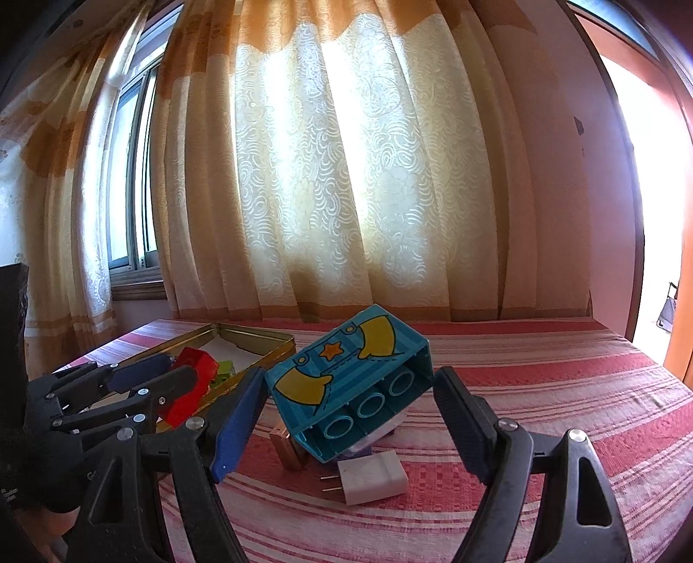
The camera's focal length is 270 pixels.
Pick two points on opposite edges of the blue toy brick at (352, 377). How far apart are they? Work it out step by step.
Real size ~ 4.7 cm
Opposite edges: (325, 334), (382, 424)
Apparent size = sqrt((382 - 325)**2 + (424 - 334)**2) = 107 px
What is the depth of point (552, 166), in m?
0.358
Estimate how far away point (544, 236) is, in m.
0.410
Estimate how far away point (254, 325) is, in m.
0.566
